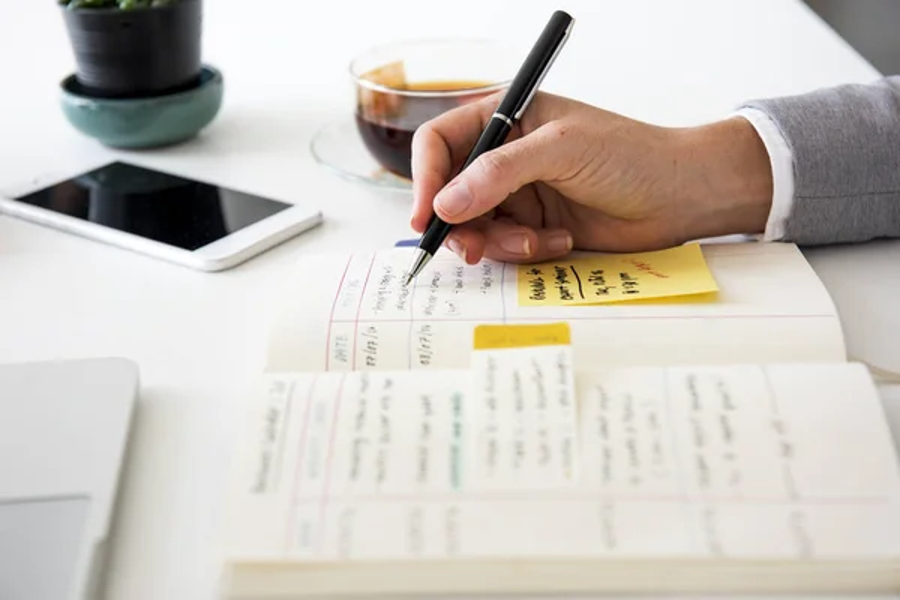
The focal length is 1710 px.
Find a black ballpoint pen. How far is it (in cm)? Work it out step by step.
Location: (500, 122)
Endpoints: (404, 284), (566, 14)
Size in the image = sqrt((566 - 404)^2 + (284 - 14)^2) = 315 px
Real size: about 13.6 cm
Depth = focal length * real size / size in the image = 1710 * 13.6 / 315 = 73.8 cm
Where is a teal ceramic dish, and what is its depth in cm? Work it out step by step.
Location: (144, 113)
Endpoints: (68, 119), (221, 105)
Size in the image = sqrt((221 - 68)^2 + (119 - 105)^2) = 154 px
Real size: about 7.9 cm
Depth = focal length * real size / size in the image = 1710 * 7.9 / 154 = 87.7 cm
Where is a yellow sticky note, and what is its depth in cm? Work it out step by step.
Location: (617, 278)
Endpoints: (519, 285), (708, 270)
Size in the image = sqrt((708 - 519)^2 + (285 - 270)^2) = 190 px
Real size: about 7.6 cm
Depth = focal length * real size / size in the image = 1710 * 7.6 / 190 = 68.4 cm
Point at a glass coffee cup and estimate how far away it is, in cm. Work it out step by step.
Location: (420, 90)
Endpoints: (357, 126), (501, 45)
Size in the image = sqrt((501 - 357)^2 + (126 - 45)^2) = 165 px
Real size: about 8.4 cm
Depth = focal length * real size / size in the image = 1710 * 8.4 / 165 = 87.1 cm
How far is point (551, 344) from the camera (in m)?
0.607
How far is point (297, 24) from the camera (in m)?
1.156
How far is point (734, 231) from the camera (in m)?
0.743
